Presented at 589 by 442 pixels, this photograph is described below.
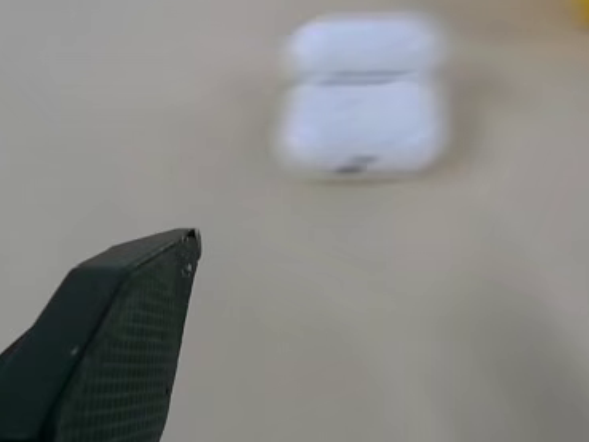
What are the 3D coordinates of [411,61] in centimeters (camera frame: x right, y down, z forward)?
(4.1, -5.7, 21.9)

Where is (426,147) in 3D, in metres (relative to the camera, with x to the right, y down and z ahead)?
(0.042, -0.023, 0.197)

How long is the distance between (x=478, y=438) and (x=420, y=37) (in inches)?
5.76

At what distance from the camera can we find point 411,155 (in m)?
0.196

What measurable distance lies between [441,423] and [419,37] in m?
0.142

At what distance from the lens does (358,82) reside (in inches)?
8.75

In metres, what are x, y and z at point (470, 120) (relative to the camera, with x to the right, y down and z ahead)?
(0.058, -0.034, 0.205)

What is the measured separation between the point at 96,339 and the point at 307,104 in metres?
0.161

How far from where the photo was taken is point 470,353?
0.136 meters

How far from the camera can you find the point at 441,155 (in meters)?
0.195

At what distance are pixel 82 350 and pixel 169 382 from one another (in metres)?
0.026

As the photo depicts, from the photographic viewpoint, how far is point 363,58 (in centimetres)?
22.2

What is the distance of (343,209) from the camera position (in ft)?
0.603

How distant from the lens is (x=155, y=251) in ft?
0.287

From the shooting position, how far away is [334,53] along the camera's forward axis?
225mm

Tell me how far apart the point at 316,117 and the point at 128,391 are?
5.94 inches

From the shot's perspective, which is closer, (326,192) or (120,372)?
(120,372)

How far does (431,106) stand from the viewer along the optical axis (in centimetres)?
20.8

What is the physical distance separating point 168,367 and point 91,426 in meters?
0.022
